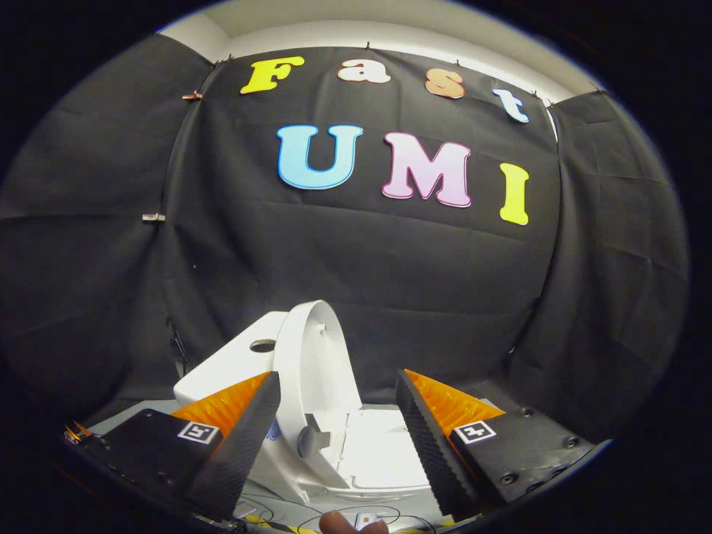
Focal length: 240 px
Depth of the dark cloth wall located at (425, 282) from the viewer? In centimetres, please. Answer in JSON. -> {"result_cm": 89.5}
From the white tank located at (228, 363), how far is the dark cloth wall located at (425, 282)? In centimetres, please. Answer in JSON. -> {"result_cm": 76.0}
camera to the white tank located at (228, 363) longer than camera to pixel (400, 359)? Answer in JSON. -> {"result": false}
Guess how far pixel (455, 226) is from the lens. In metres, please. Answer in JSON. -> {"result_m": 0.863}
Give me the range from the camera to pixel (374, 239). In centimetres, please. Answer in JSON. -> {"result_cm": 86.7}
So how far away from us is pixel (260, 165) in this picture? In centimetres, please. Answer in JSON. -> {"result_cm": 81.9}
